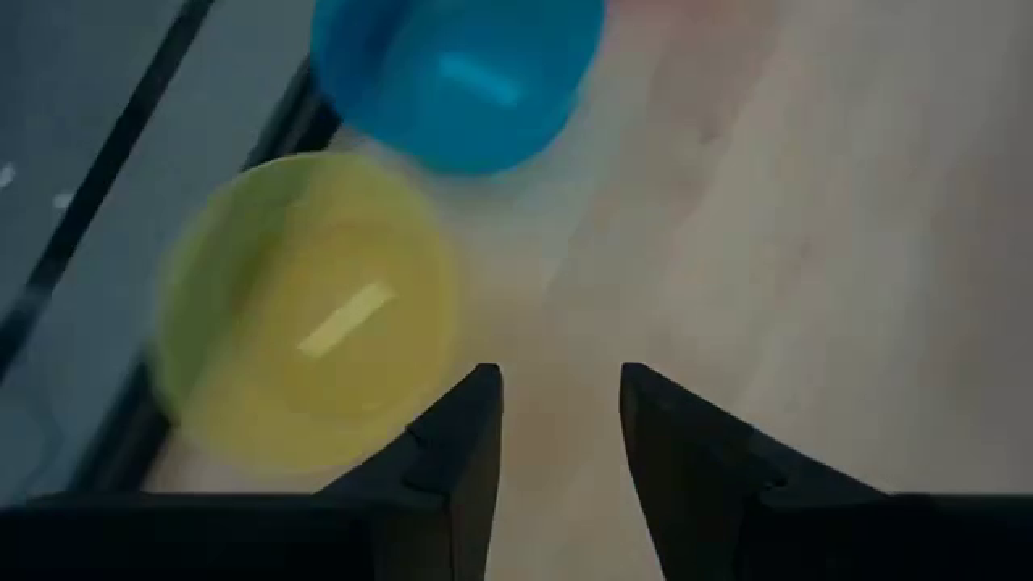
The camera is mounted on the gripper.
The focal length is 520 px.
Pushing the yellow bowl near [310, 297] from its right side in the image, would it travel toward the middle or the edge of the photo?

the edge

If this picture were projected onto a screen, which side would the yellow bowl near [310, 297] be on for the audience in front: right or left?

left

